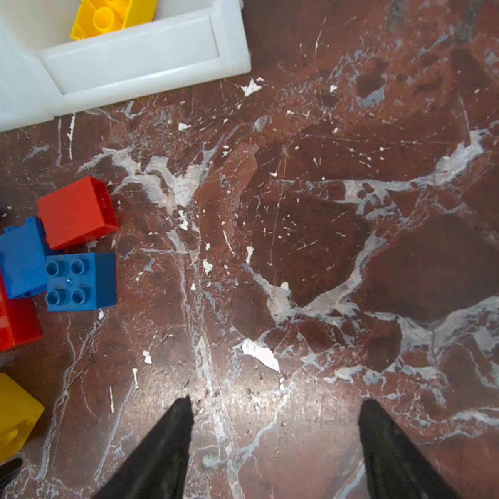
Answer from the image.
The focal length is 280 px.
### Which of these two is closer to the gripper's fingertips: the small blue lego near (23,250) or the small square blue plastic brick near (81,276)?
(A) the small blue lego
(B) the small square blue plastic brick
B

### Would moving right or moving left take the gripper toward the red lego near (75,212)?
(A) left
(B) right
A

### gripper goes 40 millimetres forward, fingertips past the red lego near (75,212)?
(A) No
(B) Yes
A

